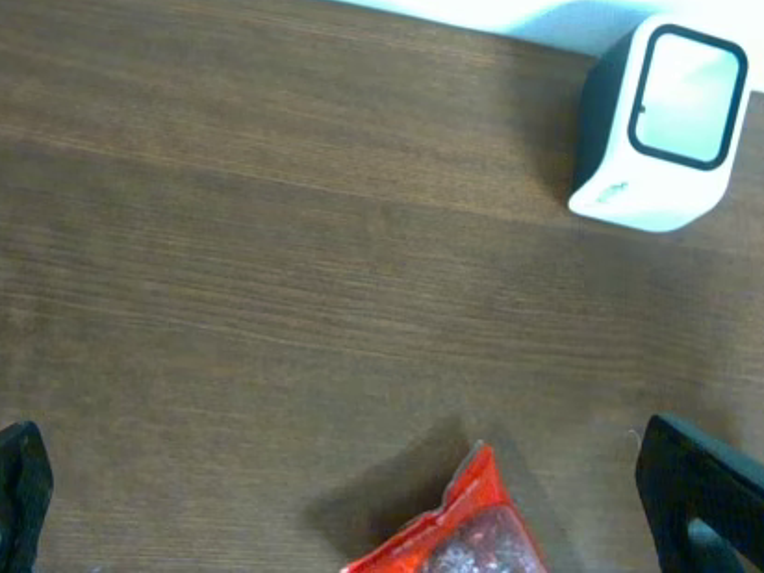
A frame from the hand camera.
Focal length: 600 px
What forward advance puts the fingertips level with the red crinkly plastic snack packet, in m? 0.155
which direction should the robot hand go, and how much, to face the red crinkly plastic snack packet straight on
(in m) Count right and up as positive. (0.066, -0.220)
